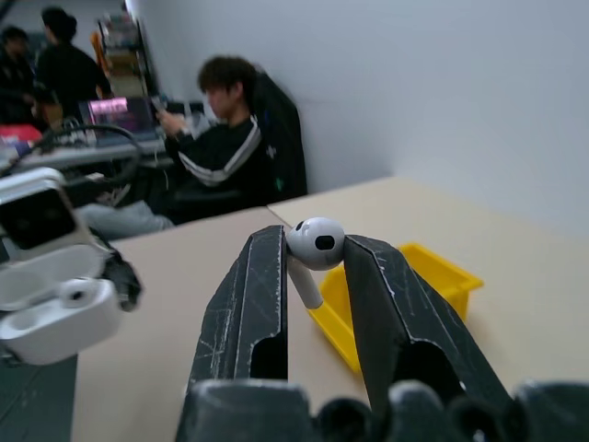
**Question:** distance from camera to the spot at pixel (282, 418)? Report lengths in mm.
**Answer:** 44 mm

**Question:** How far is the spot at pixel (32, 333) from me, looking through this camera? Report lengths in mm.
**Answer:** 168 mm

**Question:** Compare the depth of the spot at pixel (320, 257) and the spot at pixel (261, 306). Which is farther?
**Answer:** The spot at pixel (320, 257)

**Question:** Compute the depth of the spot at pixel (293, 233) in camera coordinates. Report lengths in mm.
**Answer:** 103 mm

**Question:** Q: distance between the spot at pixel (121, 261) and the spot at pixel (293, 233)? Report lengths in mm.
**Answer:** 189 mm

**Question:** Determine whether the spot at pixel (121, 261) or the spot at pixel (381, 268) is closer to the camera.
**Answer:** The spot at pixel (381, 268)

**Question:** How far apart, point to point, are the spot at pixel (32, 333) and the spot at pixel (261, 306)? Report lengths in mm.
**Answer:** 161 mm

